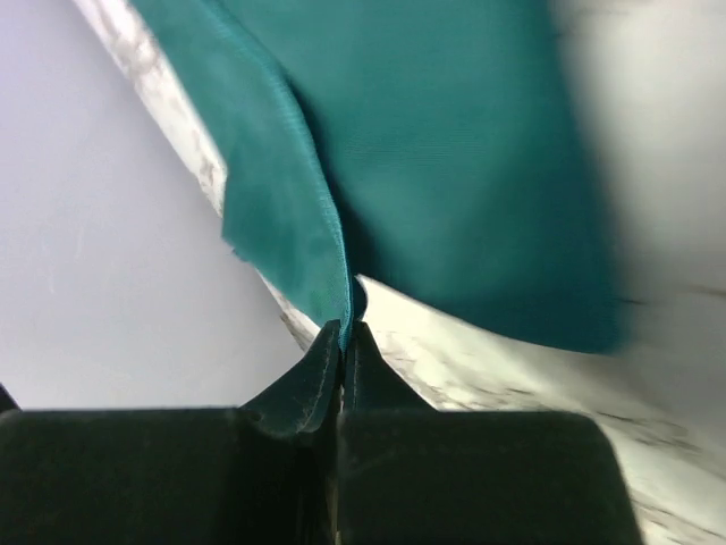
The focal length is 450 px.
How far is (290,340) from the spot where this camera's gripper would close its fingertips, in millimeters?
546

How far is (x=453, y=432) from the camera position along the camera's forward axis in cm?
3.3

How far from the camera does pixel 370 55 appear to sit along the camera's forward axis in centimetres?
10.7

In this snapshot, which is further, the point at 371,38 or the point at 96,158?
the point at 96,158

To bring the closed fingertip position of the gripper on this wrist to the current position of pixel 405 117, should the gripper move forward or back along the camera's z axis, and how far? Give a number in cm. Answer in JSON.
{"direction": "back", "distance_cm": 4.0}

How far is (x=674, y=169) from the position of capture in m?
0.07

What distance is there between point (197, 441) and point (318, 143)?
13.3cm

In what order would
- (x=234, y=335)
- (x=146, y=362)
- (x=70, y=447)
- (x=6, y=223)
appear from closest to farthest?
(x=70, y=447) < (x=6, y=223) < (x=146, y=362) < (x=234, y=335)

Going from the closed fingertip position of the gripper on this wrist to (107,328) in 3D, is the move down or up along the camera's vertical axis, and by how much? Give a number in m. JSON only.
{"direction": "down", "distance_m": 0.049}

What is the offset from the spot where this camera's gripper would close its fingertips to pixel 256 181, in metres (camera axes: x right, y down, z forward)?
(-0.047, -0.065, 0.069)

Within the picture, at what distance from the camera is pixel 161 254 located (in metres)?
0.57

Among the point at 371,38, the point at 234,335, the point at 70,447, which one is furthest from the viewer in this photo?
the point at 234,335

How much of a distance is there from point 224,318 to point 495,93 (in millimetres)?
594

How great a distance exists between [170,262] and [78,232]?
109 millimetres

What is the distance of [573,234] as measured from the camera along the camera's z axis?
0.290 feet

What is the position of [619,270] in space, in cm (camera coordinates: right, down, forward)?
(4.9, -0.1, 8.6)

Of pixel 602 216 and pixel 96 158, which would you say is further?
pixel 96 158

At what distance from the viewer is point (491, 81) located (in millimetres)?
83

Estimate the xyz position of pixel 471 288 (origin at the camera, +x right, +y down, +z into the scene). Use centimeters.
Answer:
(2.9, 0.4, 12.5)

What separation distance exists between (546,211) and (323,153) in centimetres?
8.6

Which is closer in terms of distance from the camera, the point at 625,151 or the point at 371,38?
the point at 625,151

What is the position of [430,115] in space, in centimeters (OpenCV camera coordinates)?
(1.5, -3.6, 10.1)

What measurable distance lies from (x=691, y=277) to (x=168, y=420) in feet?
0.27

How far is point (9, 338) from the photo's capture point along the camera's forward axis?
51.9 centimetres

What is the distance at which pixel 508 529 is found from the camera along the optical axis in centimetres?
2.9

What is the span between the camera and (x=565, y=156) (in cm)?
8.0

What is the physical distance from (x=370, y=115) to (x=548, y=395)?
0.10m
